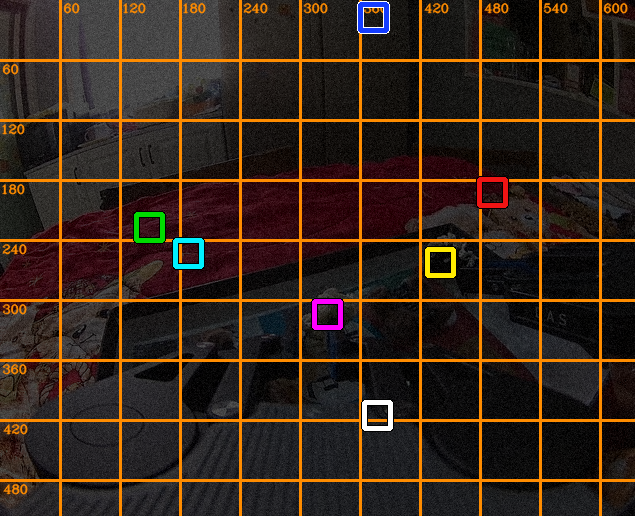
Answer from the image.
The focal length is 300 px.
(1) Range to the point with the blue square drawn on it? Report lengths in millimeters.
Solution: 1043 millimeters.
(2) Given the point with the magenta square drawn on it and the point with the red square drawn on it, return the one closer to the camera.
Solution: The point with the magenta square drawn on it.
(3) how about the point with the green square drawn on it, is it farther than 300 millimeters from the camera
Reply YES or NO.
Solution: YES.
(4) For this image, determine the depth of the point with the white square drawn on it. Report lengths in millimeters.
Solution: 59 millimeters.
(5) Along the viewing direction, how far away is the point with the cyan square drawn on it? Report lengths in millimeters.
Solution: 321 millimeters.
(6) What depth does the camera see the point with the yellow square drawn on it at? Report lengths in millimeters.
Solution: 224 millimeters.
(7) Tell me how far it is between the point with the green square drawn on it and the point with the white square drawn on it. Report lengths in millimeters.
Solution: 394 millimeters.
